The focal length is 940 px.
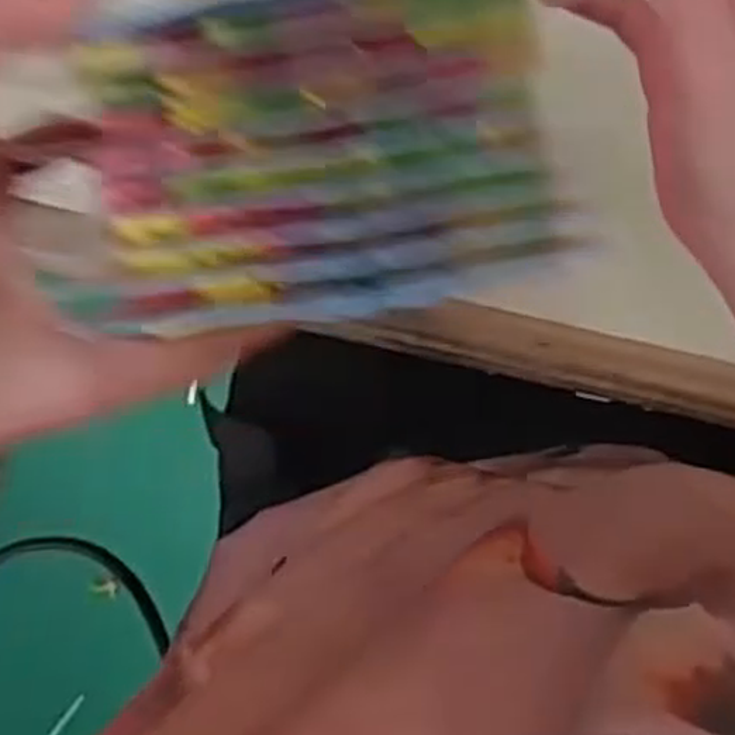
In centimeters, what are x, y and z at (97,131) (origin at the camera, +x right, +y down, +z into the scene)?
(-6.7, -6.2, 25.4)

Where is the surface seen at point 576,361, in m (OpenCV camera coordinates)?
(0.096, -0.003, 0.426)

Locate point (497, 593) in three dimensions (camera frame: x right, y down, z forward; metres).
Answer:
(0.039, 0.063, 0.283)

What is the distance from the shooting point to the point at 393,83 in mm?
261

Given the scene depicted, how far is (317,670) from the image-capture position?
279 mm

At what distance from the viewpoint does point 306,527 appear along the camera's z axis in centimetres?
38.8

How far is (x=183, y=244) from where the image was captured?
27.0cm

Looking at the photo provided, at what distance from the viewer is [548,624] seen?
10.48 inches

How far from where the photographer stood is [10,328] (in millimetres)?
260

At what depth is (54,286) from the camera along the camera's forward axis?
0.858 ft

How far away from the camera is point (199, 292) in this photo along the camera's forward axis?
0.902ft

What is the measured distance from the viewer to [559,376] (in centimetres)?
42.9
